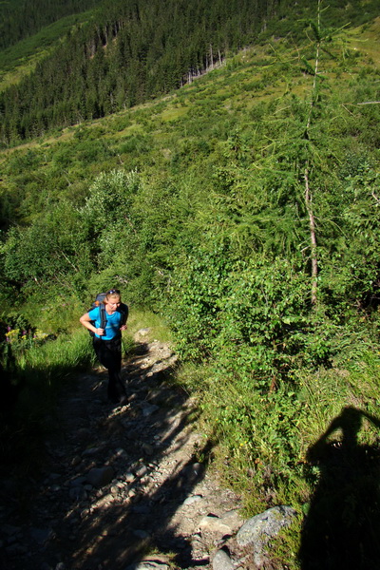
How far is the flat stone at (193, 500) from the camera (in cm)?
307.8
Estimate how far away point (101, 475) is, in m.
3.445
